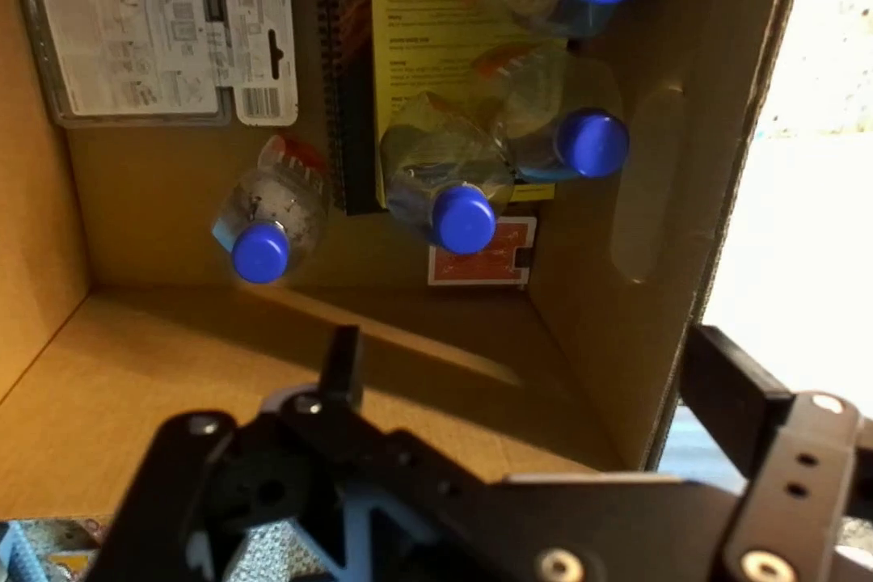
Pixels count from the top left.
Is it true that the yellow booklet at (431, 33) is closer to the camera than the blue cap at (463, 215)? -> no
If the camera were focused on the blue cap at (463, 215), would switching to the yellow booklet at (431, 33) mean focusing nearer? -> no
